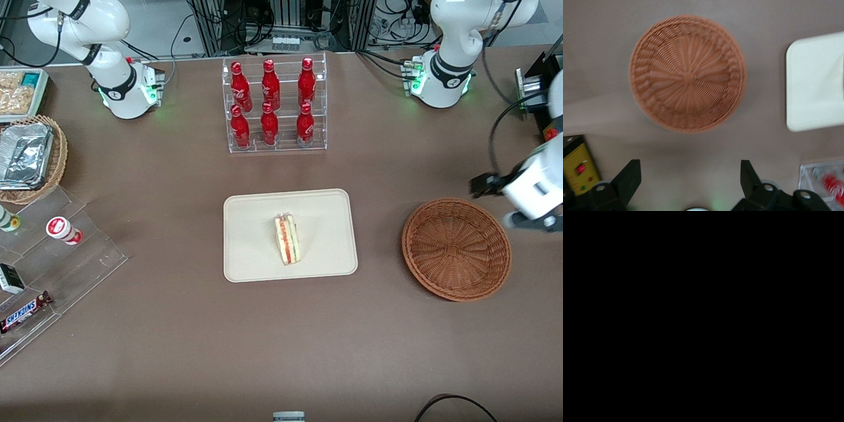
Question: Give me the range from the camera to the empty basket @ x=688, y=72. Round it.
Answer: The empty basket @ x=688, y=72 sits about 46cm away.

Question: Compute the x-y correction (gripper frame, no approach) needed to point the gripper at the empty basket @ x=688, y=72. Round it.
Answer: Adjust 3cm to the left and 10cm up.

